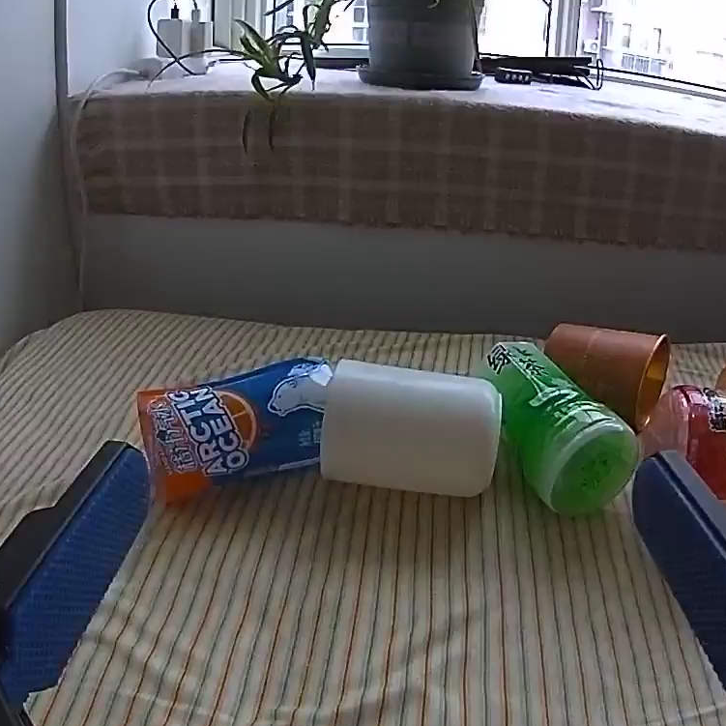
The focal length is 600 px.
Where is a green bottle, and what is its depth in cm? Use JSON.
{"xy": [563, 432], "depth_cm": 30.7}
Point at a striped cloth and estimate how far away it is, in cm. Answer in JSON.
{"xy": [383, 639], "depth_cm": 24.4}
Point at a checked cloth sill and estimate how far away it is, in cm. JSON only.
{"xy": [469, 165], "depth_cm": 56.5}
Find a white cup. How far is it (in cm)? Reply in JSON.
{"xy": [411, 427], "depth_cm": 31.2}
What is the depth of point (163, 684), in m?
0.207
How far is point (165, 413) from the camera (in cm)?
29.6
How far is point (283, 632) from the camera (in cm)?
24.6
